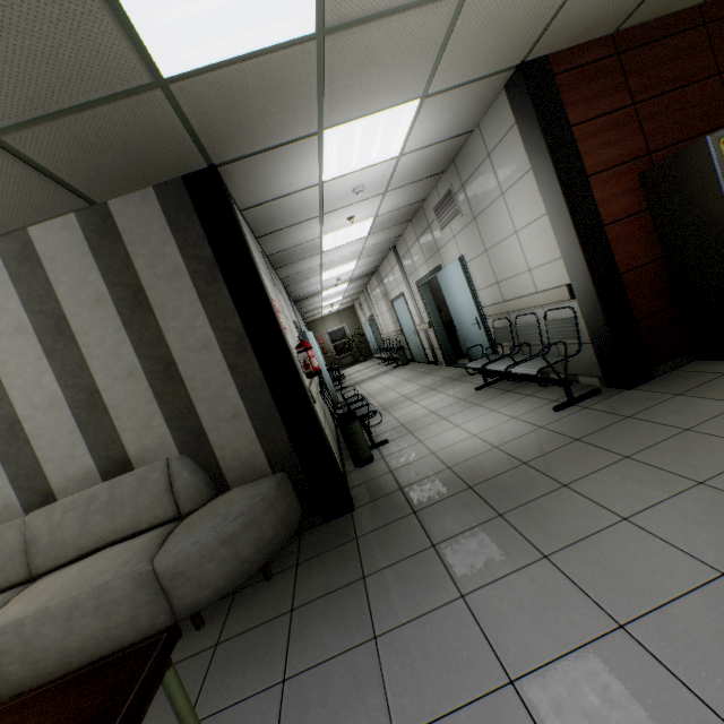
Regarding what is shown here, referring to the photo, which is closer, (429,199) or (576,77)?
(576,77)

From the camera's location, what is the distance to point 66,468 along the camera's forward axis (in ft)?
10.1

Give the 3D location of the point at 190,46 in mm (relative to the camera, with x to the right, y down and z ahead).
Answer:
(-942, -1732, 1990)

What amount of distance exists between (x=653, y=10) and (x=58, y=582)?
6.89 m

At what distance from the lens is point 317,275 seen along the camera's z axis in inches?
362

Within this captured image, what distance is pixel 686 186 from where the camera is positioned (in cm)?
311

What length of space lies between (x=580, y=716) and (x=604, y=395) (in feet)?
10.3

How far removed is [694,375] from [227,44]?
4523 mm

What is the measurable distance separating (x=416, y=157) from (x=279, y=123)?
7.26 ft

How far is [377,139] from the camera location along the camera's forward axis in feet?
12.3

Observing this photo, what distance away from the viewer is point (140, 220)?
3084 mm

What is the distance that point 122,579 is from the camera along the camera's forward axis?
2.37 metres

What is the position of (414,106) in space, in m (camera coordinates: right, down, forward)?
(0.49, -2.40, 3.41)

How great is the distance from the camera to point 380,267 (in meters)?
11.6

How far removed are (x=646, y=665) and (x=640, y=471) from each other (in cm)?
136

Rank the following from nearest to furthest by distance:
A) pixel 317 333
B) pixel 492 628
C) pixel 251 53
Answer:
pixel 492 628
pixel 251 53
pixel 317 333

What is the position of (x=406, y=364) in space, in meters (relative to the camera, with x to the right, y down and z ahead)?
(1.48, 0.09, 12.02)

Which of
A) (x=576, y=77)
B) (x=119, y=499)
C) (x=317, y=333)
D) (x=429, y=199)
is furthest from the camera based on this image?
(x=317, y=333)

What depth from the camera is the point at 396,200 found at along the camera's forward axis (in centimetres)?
586

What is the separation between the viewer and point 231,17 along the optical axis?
1.92 metres

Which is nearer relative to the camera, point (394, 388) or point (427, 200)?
point (427, 200)

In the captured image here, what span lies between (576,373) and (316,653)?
13.0 ft

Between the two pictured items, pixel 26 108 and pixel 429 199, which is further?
pixel 429 199
